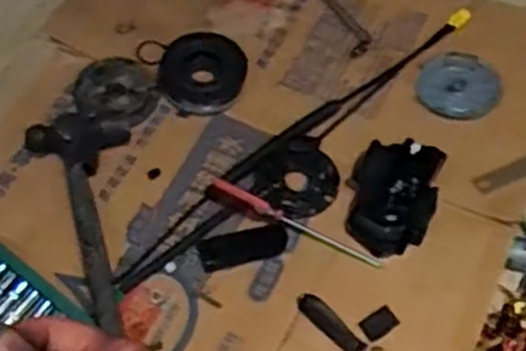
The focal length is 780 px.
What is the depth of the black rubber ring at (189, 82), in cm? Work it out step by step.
Opposite edges: (157, 73), (247, 73)
Real size ≈ 11.2 cm
Size in pixels = 247 − 157 = 90 px
Distance = focal length × real size / size in pixels = 780 × 11.2 / 90 = 97.1 cm
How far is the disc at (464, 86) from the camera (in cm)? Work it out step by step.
Opposite edges: (414, 88), (503, 88)
Real size ≈ 10.9 cm
Size in pixels = 503 − 414 = 89 px
Distance = focal length × real size / size in pixels = 780 × 10.9 / 89 = 95.5 cm
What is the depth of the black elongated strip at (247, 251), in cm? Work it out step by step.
Opposite edges: (198, 257), (288, 236)
Real size ≈ 10.3 cm
Size in pixels = √((288 − 198)² + (257 − 236)²) = 92 px
Distance = focal length × real size / size in pixels = 780 × 10.3 / 92 = 87.3 cm
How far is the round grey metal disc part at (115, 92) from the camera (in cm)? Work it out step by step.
Opposite edges: (71, 94), (158, 95)
Real size ≈ 10.8 cm
Size in pixels = √((158 − 71)² + (95 − 94)²) = 87 px
Distance = focal length × real size / size in pixels = 780 × 10.8 / 87 = 96.8 cm
